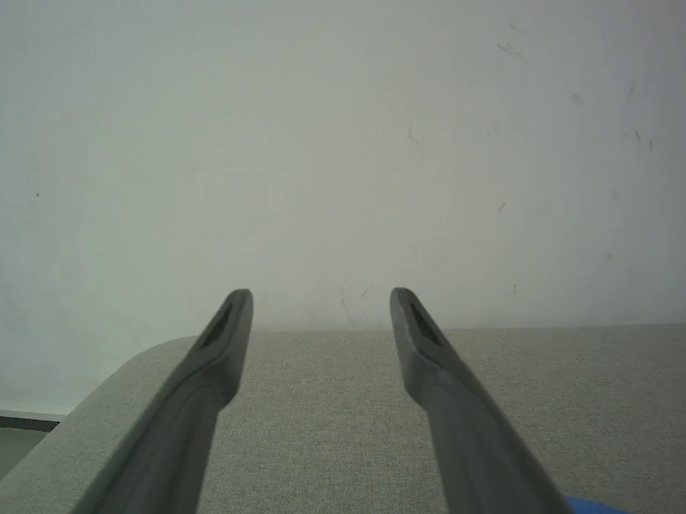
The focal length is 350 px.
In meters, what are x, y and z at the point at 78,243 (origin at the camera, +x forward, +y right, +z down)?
(0.580, -0.452, -0.022)

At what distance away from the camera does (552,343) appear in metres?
0.344

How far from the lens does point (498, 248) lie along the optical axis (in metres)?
0.523

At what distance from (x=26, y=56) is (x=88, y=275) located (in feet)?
1.156

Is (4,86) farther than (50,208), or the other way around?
(50,208)

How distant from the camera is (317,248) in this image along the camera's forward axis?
550mm

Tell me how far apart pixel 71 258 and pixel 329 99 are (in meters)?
0.525

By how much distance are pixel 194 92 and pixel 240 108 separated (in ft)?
0.218

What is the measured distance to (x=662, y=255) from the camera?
19.83 inches

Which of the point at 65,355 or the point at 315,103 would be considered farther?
the point at 65,355

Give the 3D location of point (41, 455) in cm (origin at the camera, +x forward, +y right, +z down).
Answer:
(31.8, -28.7, 19.0)

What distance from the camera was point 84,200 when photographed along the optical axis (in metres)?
0.544

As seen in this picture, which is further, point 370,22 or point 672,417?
point 370,22

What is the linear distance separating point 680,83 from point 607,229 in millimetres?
197

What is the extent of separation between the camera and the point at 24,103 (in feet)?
1.584

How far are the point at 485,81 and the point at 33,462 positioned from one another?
62.8cm

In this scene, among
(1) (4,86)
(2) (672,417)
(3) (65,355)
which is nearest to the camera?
(2) (672,417)

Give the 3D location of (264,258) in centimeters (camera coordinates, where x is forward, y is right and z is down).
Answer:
(56.6, -12.6, 0.3)

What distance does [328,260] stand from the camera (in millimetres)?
558

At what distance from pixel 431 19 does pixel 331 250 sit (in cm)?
33.2

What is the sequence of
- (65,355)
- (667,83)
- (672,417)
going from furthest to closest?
(65,355) → (667,83) → (672,417)

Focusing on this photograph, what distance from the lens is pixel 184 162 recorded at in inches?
19.84

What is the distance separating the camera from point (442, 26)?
1.320 ft
